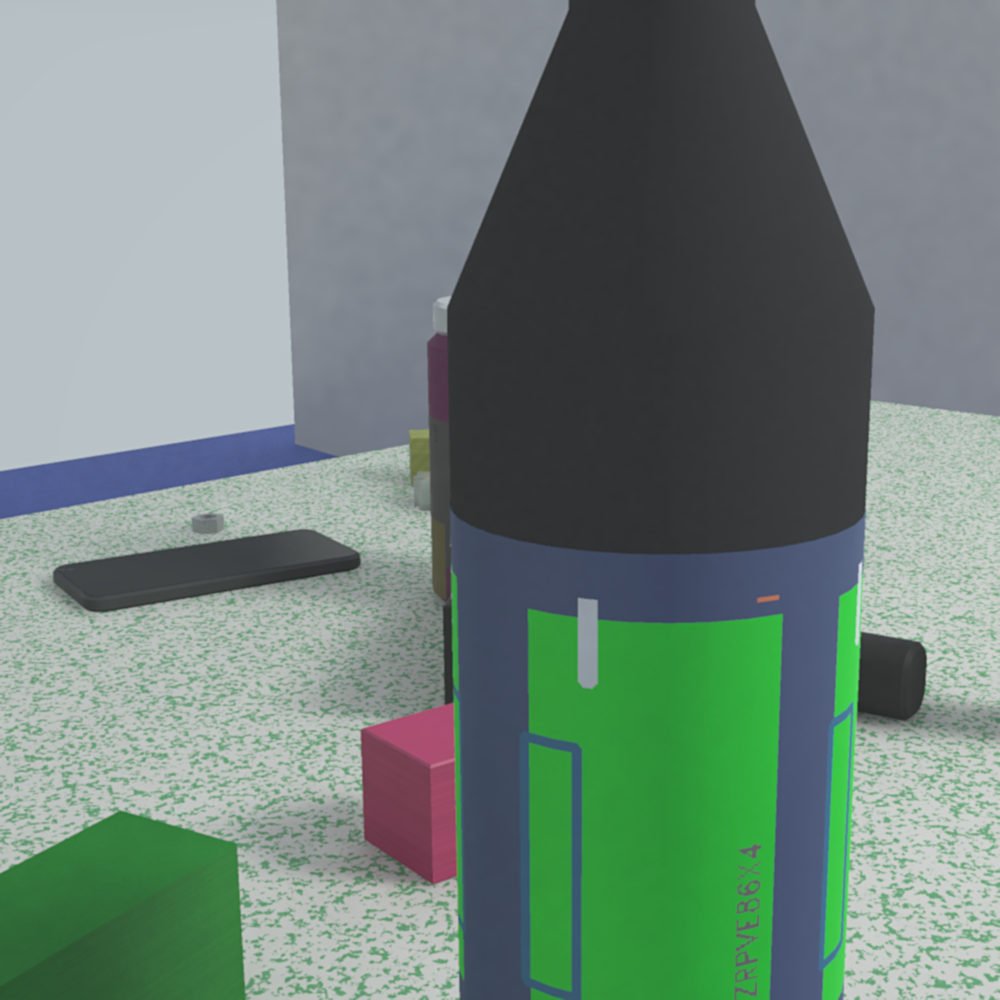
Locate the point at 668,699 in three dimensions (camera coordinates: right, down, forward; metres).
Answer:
(0.028, 0.033, 0.243)

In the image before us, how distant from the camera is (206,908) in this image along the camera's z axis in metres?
0.363

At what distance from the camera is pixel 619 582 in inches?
9.42

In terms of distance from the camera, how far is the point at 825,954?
10.59 inches

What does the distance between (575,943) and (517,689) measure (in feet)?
0.151

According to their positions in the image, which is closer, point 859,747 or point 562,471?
point 562,471

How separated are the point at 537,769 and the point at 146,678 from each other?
40.1cm

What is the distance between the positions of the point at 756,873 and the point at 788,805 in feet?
0.042

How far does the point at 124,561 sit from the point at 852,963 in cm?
48.4

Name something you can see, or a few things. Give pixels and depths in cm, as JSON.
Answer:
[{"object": "nut", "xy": [208, 523], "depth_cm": 85.9}]

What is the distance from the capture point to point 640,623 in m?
0.240

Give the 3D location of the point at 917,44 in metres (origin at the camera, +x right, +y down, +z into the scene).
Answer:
(0.920, -1.004, 3.256)

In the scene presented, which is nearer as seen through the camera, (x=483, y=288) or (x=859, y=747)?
(x=483, y=288)

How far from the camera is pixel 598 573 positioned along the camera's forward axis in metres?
0.240

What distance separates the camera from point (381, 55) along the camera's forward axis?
4946 millimetres

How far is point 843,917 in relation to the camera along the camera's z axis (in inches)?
10.87

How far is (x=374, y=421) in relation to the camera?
5322mm

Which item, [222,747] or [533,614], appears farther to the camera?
[222,747]
